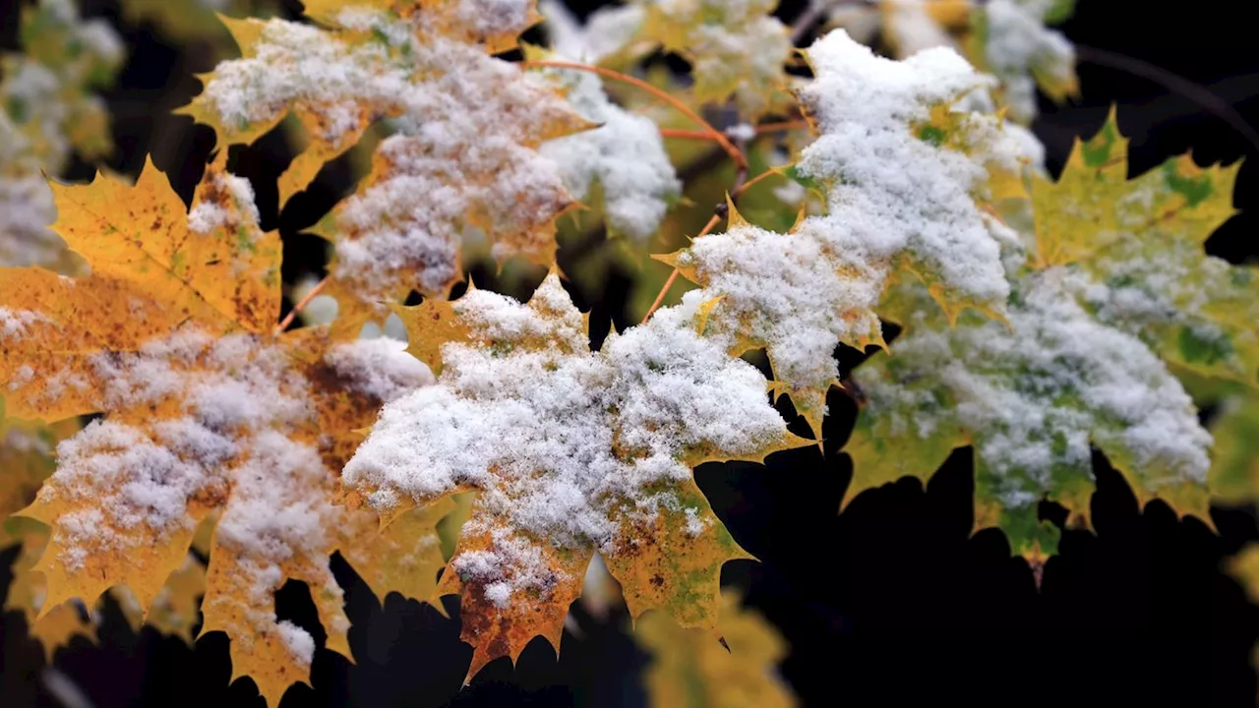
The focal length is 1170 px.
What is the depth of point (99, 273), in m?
0.22
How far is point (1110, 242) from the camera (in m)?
0.27
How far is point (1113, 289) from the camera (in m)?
0.27
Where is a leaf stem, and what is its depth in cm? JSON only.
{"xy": [657, 93], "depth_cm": 27.6}
